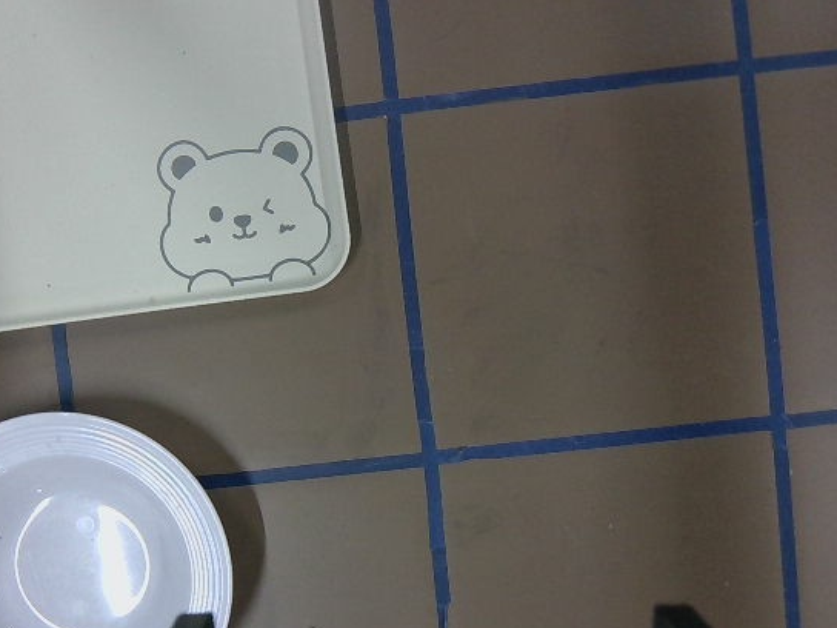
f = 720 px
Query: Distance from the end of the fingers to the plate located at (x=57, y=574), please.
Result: 42.0 centimetres.
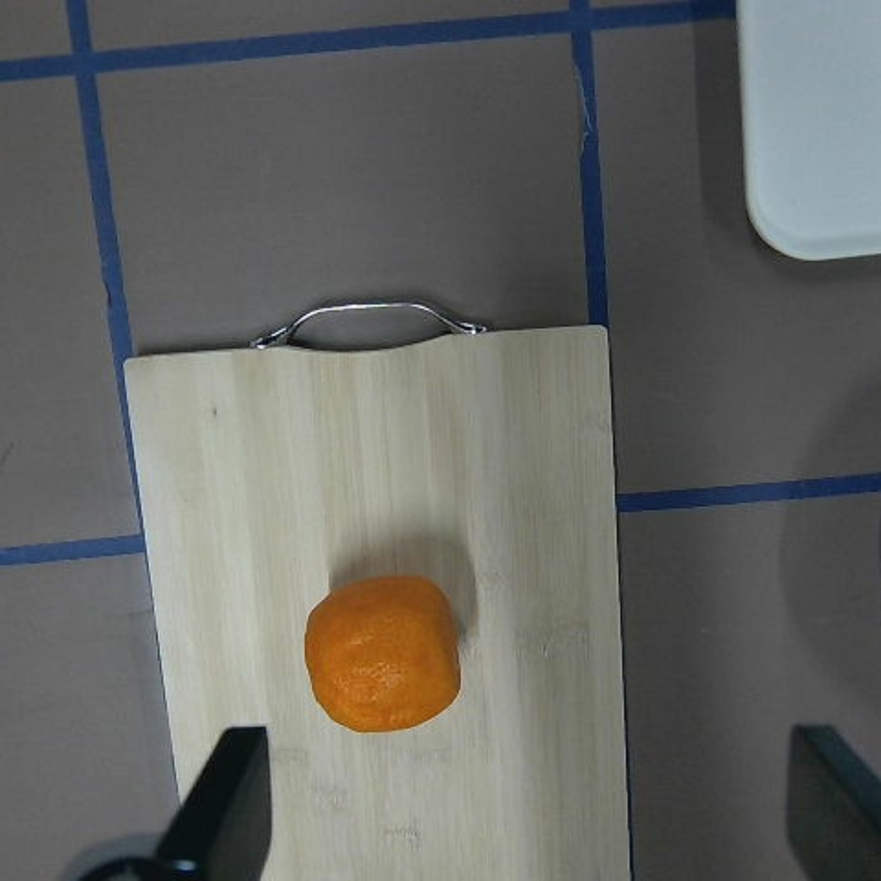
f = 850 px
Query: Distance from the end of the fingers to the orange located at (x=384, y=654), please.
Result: 22.3 centimetres.
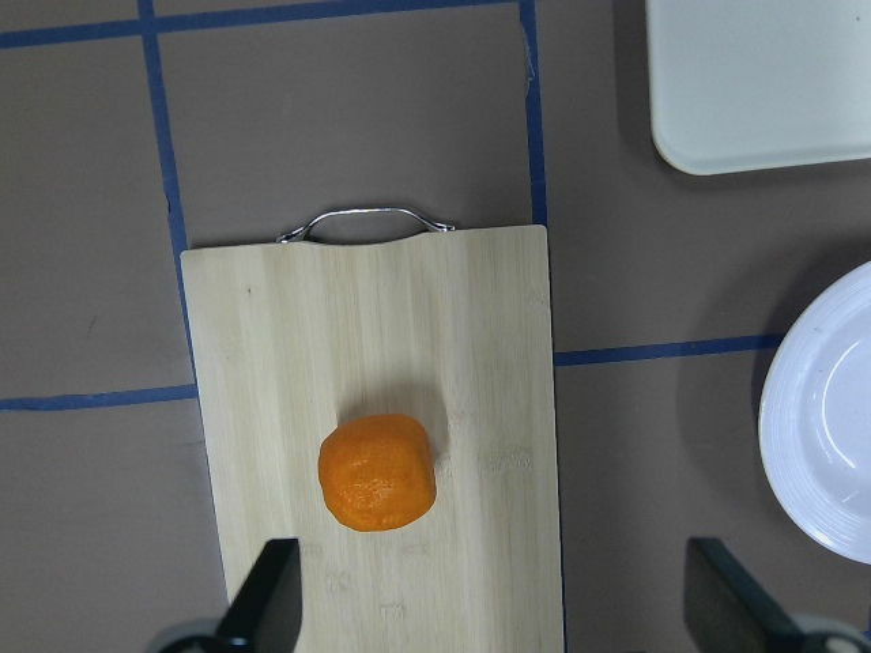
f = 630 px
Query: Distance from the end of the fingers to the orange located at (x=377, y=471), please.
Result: 21.7 centimetres.
